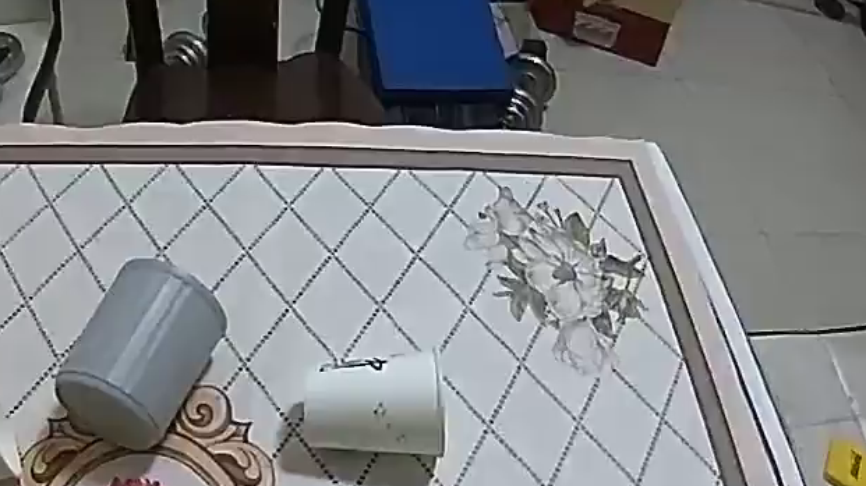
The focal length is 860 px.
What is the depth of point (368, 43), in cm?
178.2
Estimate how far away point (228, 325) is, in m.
0.63
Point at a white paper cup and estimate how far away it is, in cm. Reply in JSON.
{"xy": [367, 405], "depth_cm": 53.1}
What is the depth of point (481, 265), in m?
0.69
